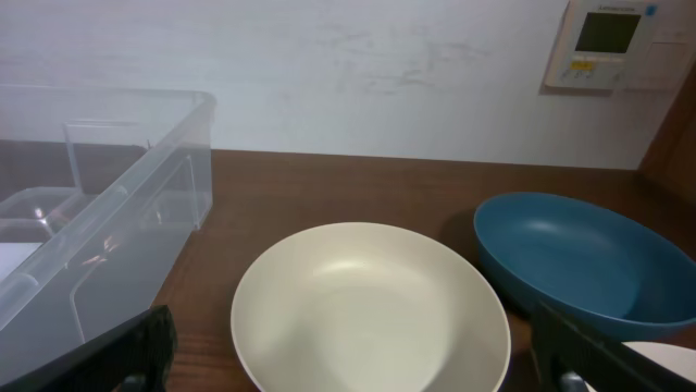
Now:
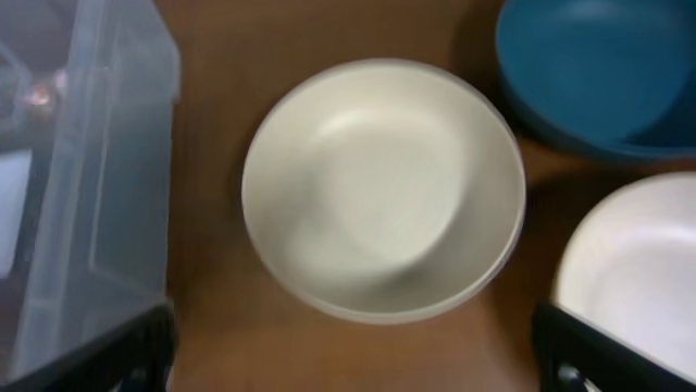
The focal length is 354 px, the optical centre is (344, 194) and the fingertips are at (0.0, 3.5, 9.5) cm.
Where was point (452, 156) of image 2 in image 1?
[440, 312]
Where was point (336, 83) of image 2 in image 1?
[334, 230]
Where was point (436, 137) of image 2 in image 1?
[424, 294]
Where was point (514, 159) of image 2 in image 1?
[501, 314]
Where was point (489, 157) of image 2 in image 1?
[476, 311]
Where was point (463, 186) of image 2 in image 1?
[450, 341]
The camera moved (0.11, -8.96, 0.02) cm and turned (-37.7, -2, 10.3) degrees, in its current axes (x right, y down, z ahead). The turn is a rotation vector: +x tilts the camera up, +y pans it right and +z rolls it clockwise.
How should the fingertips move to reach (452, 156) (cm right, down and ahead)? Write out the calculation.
Same point in image 1: (440, 312)
Lens distortion: small
Corrected for the turn = (440, 312) rotated by (37.7, 2, -10.3) degrees = (454, 50)
Parallax in y = 50 - 156 = -106 px
Pixels from centre = 50 - 194 = -144 px
Depth = (focal length × move down - pixels from centre × move ahead) / parallax = (354 × (-8.96) - (-144) × 0.02) / (-106) = (-3171.84 - (-2.88)) / (-106) = -3168.96 / (-106) = 29.9 cm
Right of the camera = (x - centre x) × depth / focal length = (452 - 344) × 29.9 / 354 = 9.1 cm
Down from the camera = (y - centre y) × depth / focal length = (156 - 194) × 29.9 / 354 = -3.2 cm
From the fingertips = (right, down, depth) - fingertips = (9.1, -3.2, 29.9) - (0.0, 3.5, 9.5) = (9.1, -6.7, 20.4) cm
Is that point where the fingertips would close? no
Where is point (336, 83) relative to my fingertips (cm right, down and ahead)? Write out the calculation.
Same point in image 1: (334, 230)
Lens distortion: small
Corrected for the turn = (334, 230) rotated by (37.7, 2, -10.3) degrees = (330, -24)
Parallax in y = -24 - 83 = -107 px
Pixels from centre = -24 - 194 = -218 px
Depth = (focal length × move down - pixels from centre × move ahead) / parallax = (354 × (-8.96) - (-218) × 0.02) / (-107) = (-3171.84 - (-4.36)) / (-107) = -3167.48 / (-107) = 29.6 cm
Right of the camera = (x - centre x) × depth / focal length = (336 - 344) × 29.6 / 354 = -0.7 cm
Down from the camera = (y - centre y) × depth / focal length = (83 - 194) × 29.6 / 354 = -9.3 cm
From the fingertips = (right, down, depth) - fingertips = (-0.7, -9.3, 29.6) - (0.0, 3.5, 9.5) = (-0.7, -12.8, 20.1) cm
Is that point where the fingertips would close? no
